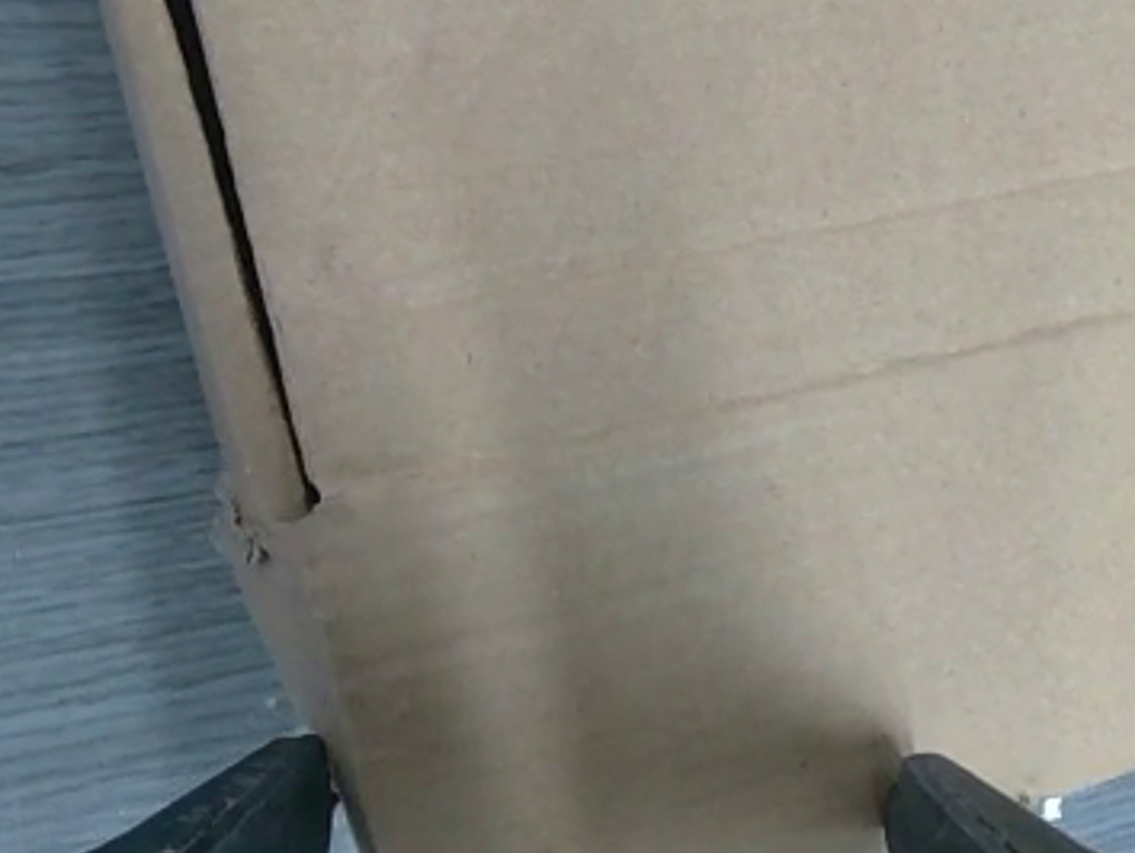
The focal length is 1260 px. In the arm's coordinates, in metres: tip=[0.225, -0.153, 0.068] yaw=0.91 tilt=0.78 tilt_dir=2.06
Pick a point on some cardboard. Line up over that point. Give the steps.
Cardboard: at (819, 306)
Going straight down, the gripper lands at: (598, 757)
Gap right in the image ≈ 0.024 m
Gap up in the image ≈ 0.053 m
Image right, in the arm's axes = (cos(yaw), sin(yaw)) = (cos(0.91), sin(0.91)) = (0.614, 0.790)
Image up, in the arm's axes = (-sin(yaw), cos(yaw)) = (-0.790, 0.614)
Move = gap right × image right + gap up × image up = 0.024 × (0.614, 0.790) + 0.053 × (-0.790, 0.614) = (-0.027, 0.052) m
Target = tip + move = (0.225, -0.153) + (-0.027, 0.052) = (0.198, -0.101) m
Distance to move = √((-0.027)² + 0.052²) = 0.059 m
Already lined up (within 0.02 m)? 0.059 ≥ 0.02, so no
